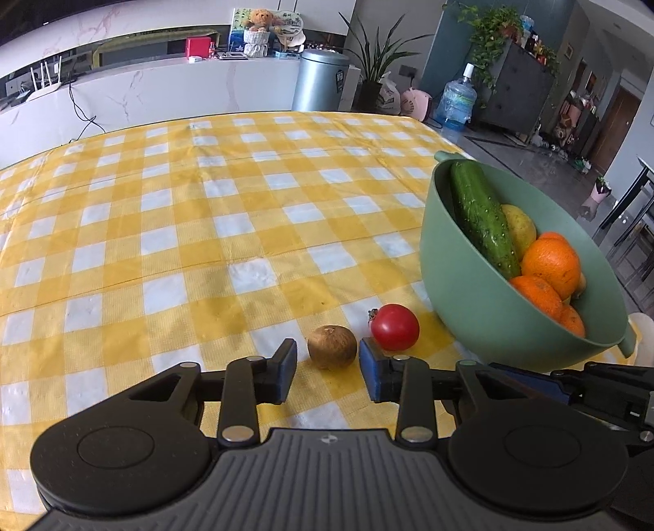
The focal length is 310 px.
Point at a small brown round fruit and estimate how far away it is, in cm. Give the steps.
Location: (331, 347)
Edge pixels: (328, 325), (337, 368)
Apparent span = √((337 − 328)² + (368 − 325)²) = 44 px
Real span ≈ 2.5 cm
Distance = focal length × real span ÷ apparent span = 310 × 2.5 ÷ 44 = 17.6 cm
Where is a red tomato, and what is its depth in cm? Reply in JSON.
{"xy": [394, 326], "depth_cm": 18.0}
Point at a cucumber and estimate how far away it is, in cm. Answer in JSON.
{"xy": [482, 220], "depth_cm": 19.8}
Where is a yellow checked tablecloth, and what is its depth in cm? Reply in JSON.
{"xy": [204, 228], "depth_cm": 23.0}
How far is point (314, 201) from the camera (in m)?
0.282
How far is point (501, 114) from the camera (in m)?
2.296
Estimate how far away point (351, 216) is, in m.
0.279
